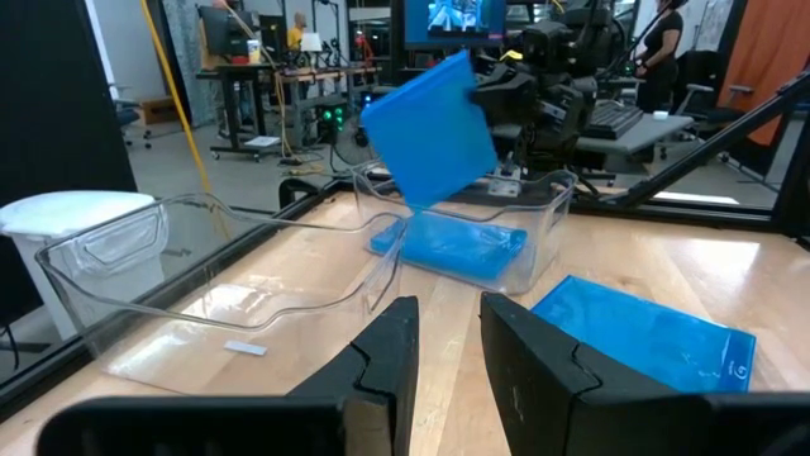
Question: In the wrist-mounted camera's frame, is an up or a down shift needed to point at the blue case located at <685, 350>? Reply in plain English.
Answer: Head down to aim at the blue case located at <685, 350>.

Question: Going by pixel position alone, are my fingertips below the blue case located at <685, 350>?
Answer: No.

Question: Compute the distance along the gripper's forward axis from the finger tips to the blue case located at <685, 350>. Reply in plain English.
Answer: Roughly 20.0 cm.

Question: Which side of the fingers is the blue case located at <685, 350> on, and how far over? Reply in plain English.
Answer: Probably 22.9 cm to the right.

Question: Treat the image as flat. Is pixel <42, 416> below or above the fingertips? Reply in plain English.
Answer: Pixel <42, 416> appears below the fingertips in the image.

